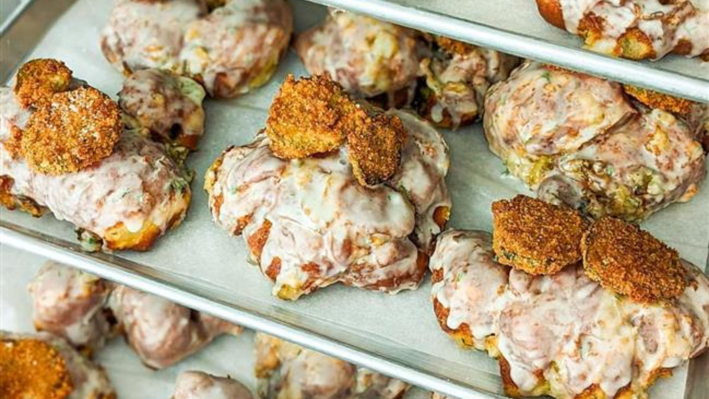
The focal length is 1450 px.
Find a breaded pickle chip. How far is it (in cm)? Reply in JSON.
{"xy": [633, 262], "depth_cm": 68.1}
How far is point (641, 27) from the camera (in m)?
0.659
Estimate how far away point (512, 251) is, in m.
0.688
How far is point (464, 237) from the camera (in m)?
0.728
